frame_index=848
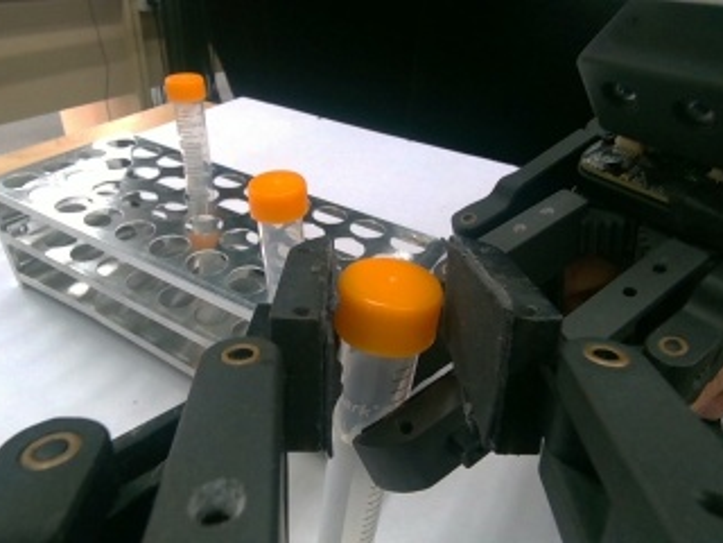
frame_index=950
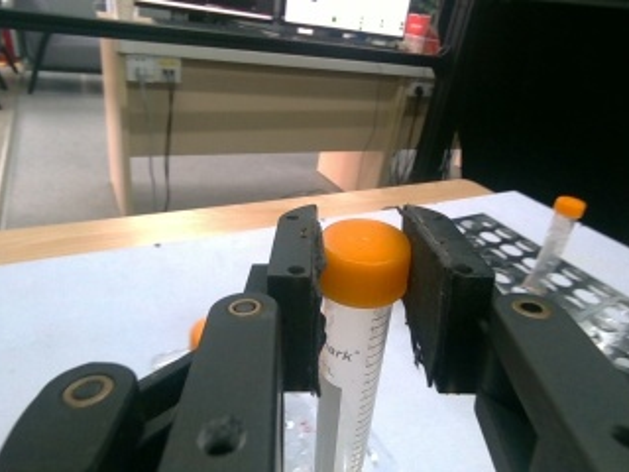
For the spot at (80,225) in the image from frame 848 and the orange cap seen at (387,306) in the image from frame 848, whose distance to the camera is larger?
spot at (80,225) in the image from frame 848
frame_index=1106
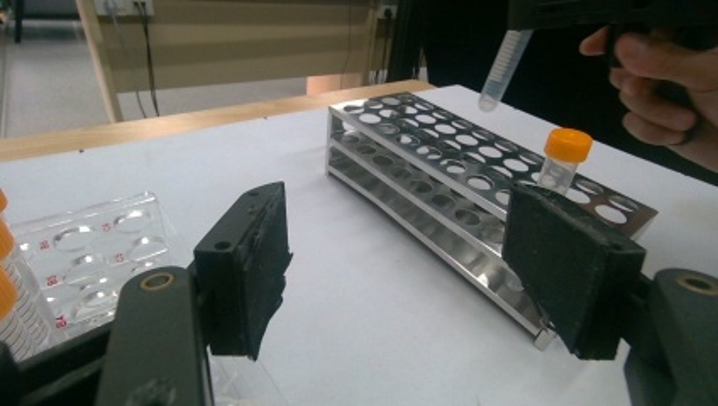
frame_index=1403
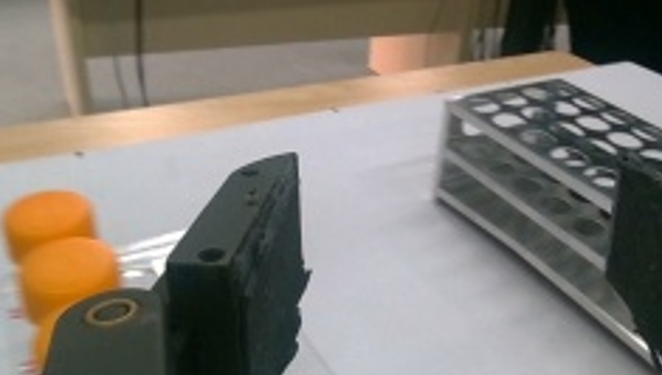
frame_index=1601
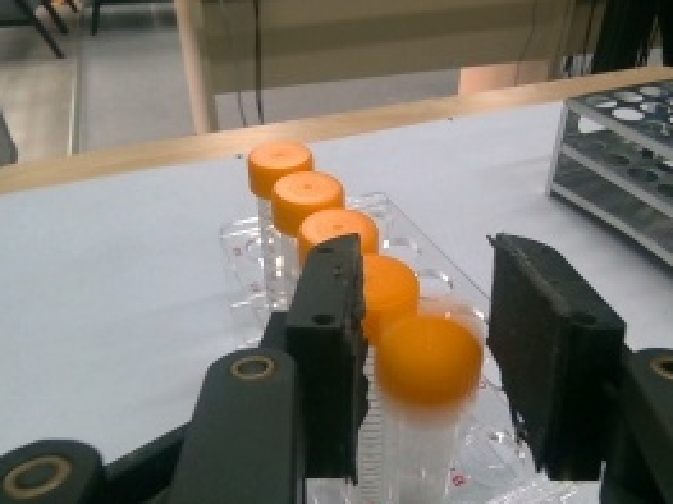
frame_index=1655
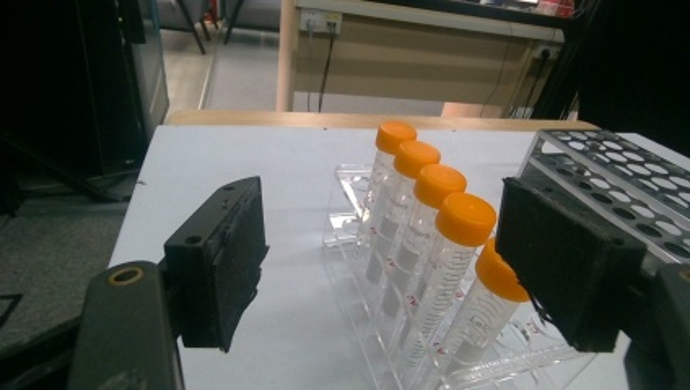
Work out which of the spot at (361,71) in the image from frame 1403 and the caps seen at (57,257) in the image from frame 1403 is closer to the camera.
caps seen at (57,257) in the image from frame 1403
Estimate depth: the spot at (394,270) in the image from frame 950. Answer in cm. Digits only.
9.2
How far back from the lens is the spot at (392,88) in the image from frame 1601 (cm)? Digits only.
250.2
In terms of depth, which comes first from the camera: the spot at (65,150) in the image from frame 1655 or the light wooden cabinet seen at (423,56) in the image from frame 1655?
spot at (65,150) in the image from frame 1655
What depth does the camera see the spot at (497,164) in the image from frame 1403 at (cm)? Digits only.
36.0
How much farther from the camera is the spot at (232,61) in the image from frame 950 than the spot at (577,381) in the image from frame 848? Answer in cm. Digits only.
143.4
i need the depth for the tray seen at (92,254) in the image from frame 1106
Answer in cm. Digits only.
16.3
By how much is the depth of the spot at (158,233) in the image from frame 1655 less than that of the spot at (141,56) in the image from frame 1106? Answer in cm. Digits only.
106.8
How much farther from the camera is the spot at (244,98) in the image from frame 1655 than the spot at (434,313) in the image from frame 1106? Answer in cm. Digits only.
215.7
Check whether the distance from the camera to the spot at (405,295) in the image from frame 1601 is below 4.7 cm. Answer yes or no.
No.
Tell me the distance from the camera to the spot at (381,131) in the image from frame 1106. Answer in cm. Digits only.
30.1
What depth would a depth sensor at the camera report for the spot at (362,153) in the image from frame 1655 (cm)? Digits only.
42.5
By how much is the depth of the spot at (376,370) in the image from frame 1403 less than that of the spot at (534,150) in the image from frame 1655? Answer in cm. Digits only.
10.3
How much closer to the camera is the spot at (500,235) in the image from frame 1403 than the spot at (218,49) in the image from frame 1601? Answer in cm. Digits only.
119.4
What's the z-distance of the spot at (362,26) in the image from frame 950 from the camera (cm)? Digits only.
199.1
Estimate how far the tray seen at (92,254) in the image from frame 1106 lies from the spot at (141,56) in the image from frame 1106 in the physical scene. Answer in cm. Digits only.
146.4
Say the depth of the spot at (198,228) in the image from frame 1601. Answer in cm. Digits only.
37.0
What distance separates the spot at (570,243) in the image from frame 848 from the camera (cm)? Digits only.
15.3
